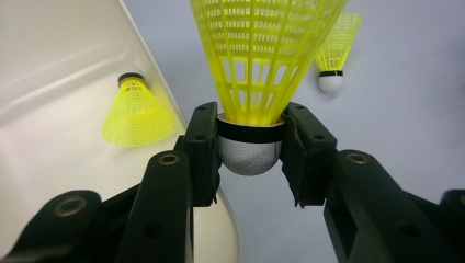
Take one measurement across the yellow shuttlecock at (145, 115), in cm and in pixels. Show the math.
Actual size ≈ 5.9 cm
Endpoints: (113, 104), (173, 125)
Apparent size = √((173 - 113)² + (125 - 104)²) = 64 px
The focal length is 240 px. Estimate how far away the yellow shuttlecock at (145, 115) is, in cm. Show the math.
Distance = focal length · actual size / apparent size = 240 · 5.9 / 64 = 22.1 cm
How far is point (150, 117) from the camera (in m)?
0.236
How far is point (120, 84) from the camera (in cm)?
24.0
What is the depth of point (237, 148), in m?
0.095
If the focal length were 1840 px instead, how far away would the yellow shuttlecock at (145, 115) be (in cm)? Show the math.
Distance = focal length · actual size / apparent size = 1840 · 5.9 / 64 = 169.6 cm
